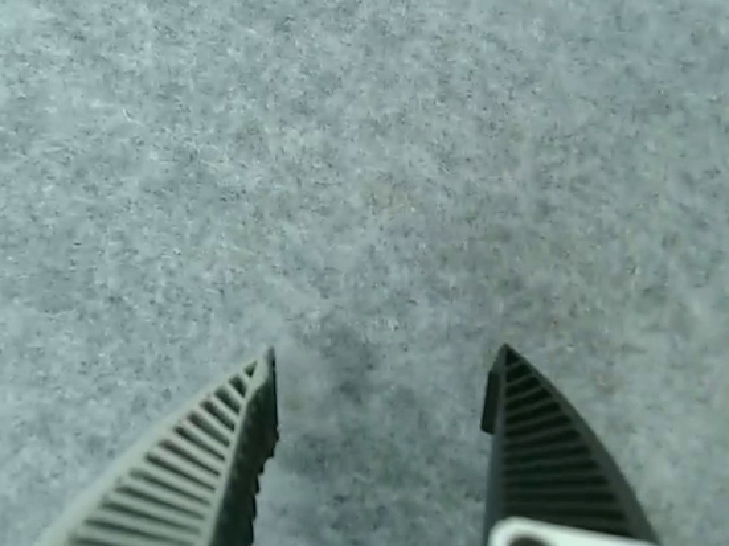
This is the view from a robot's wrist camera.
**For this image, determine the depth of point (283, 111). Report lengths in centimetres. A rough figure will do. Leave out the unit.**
18

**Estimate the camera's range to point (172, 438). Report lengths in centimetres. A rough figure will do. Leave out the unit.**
10

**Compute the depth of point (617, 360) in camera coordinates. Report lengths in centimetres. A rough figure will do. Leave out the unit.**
18

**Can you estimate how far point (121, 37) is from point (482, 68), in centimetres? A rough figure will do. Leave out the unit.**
11

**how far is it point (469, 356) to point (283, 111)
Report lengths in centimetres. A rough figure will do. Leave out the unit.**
9

